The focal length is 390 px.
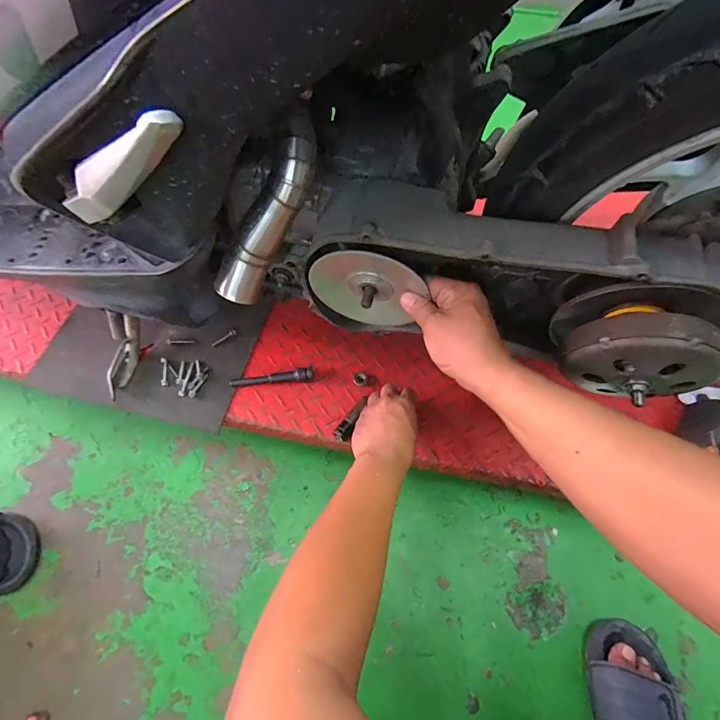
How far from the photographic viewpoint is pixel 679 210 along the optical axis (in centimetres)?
41.0

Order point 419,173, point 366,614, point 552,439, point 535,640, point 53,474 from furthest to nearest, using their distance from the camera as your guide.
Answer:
1. point 53,474
2. point 535,640
3. point 419,173
4. point 552,439
5. point 366,614

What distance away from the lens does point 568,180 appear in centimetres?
37.1

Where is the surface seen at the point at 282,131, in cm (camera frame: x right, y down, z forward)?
(-6.7, -19.7, 33.3)

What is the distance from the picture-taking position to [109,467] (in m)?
0.674

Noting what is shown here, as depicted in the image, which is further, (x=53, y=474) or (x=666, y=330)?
(x=53, y=474)

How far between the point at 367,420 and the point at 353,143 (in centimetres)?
32.3

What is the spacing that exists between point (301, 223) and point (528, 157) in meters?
0.253

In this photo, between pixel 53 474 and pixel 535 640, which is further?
pixel 53 474

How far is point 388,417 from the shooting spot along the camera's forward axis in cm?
47.2

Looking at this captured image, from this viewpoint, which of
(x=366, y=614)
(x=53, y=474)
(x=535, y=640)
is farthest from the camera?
(x=53, y=474)

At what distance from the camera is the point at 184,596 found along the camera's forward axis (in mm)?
591

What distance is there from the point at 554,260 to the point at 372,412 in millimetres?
268

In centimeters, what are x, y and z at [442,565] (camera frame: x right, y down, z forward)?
(13.4, 33.2, 62.7)

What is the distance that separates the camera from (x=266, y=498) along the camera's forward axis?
66.7 centimetres

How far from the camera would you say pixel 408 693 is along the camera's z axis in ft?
1.790

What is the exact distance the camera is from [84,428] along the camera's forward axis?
0.698 meters

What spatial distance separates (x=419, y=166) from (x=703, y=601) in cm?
42.8

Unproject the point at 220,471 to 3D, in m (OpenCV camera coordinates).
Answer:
(-0.248, 0.197, 0.686)

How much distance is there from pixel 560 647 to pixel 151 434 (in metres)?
0.753

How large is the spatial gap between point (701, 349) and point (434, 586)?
1.625 feet

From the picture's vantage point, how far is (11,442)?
689 millimetres

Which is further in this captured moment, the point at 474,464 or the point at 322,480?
the point at 322,480
